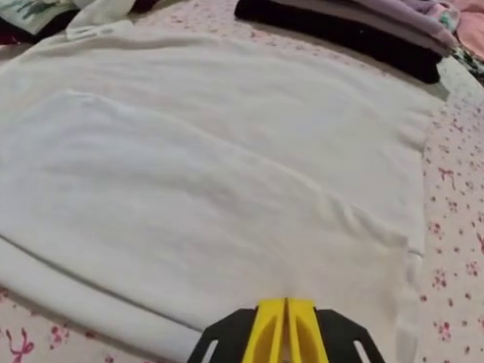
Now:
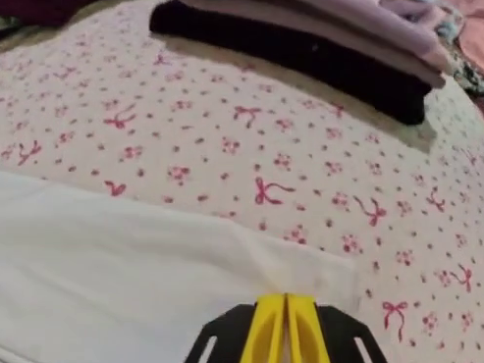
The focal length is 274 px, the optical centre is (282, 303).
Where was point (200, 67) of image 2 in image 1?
[285, 42]
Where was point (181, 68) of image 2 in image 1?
[271, 42]
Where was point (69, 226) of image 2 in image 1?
[230, 105]
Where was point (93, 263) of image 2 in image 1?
[256, 122]
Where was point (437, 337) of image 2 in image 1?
[476, 196]
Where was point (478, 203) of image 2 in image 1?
out of view
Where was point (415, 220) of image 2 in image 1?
[445, 133]
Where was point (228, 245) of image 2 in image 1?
[342, 122]
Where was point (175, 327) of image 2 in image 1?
[320, 154]
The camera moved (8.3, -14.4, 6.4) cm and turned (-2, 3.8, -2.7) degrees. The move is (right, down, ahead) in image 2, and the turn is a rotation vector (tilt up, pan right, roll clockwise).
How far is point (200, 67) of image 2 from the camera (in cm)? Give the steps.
Same point in image 1: (285, 42)
Lens distortion: too large to triangulate
Depth ≈ 20.7 cm
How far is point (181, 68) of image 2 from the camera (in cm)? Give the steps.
Same point in image 1: (271, 42)
Lens distortion: too large to triangulate
Depth ≈ 20.2 cm
